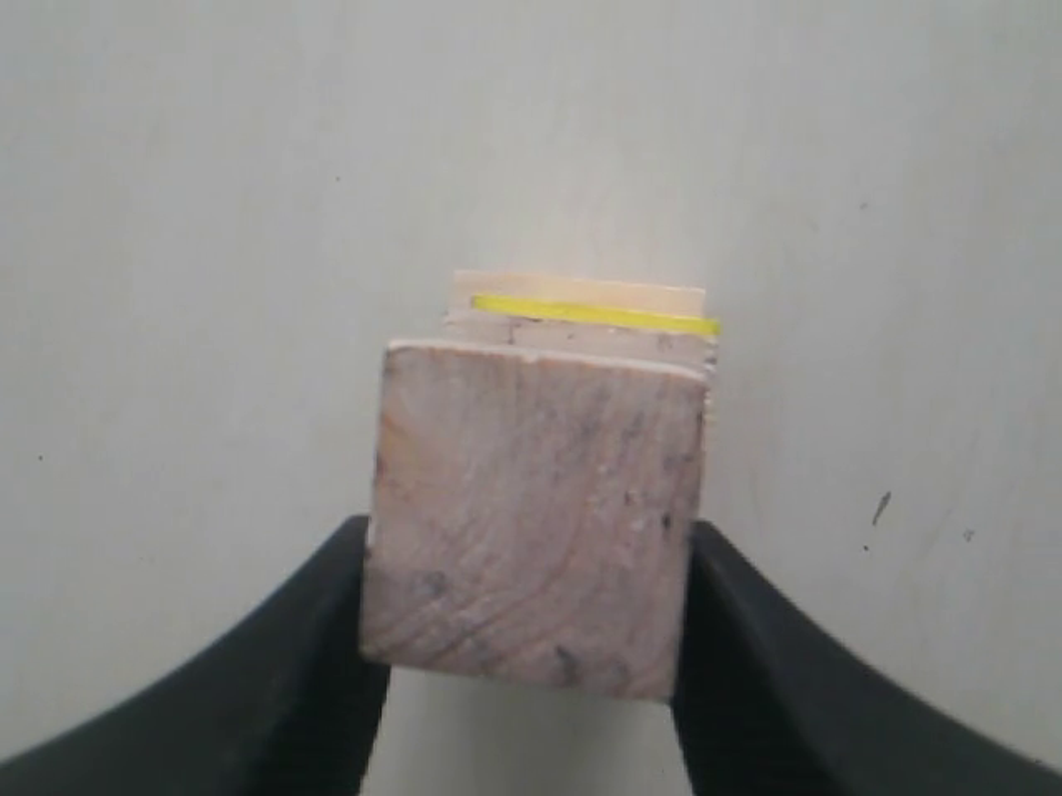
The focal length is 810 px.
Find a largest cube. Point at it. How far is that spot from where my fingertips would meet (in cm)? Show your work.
Where the fingertips would meet: pixel (539, 578), depth ≈ 12.0 cm
Largest cube: pixel (536, 490), depth ≈ 9.8 cm
Forward = object depth − fingertip depth = 9.8 − 12.0 = -2.2 cm
Right of the fingertips ≈ -0.1 cm
Down from the fingertips ≈ -1.6 cm
Total distance = √(forward² + right² + down²) = √((-2.2)² + (-0.1)² + (-1.6)²) = 2.7 cm
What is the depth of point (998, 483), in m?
0.309
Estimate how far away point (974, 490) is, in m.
0.310
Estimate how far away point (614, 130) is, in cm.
33.3
